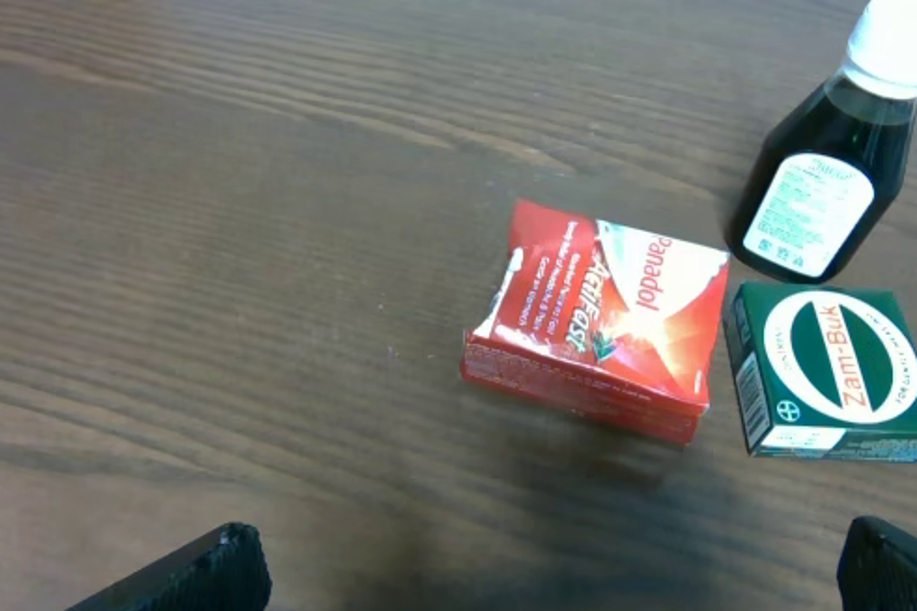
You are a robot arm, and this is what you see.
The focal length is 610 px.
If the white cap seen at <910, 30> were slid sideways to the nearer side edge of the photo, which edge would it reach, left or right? right
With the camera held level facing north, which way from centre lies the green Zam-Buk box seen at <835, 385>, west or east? east
